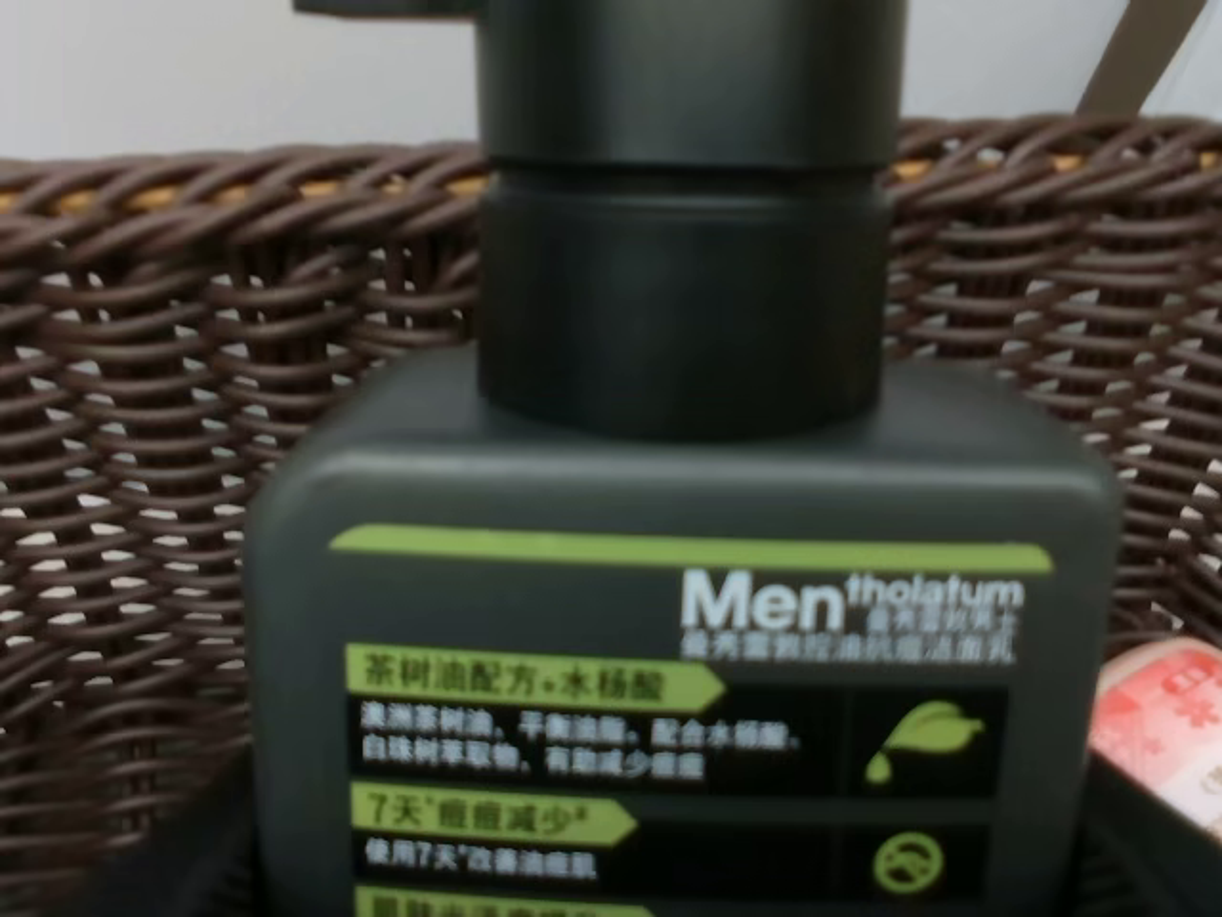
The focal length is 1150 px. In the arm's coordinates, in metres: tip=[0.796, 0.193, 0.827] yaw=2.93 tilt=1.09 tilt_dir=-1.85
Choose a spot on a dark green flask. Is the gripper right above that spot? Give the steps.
Dark green flask: pixel (678, 633)
Going straight down, the gripper lands at: (651, 745)
Offset right in the picture ≈ -0.007 m, ignoring height (the point only appears right of the landing spot because of the viewpoint)
Offset up in the picture ≈ -0.017 m, ignoring height (the point only appears above the landing spot because of the viewpoint)
Picture right, in the arm's axes = (cos(yaw), sin(yaw)) = (cos(2.93), sin(2.93)) = (-0.978, 0.210)
Picture up, in the arm's axes = (-sin(yaw), cos(yaw)) = (-0.210, -0.978)
Move = offset right × picture right + offset up × picture up = -0.007 × (-0.978, 0.210) + (-0.017) × (-0.210, -0.978) = (0.010, 0.015) m
Goal = tip + move = (0.796, 0.193) + (0.010, 0.015) = (0.806, 0.208) m
Distance to move = √(0.010² + 0.015²) = 0.018 m
Lined up (within 0.02 m)? 0.018 < 0.02, so yes
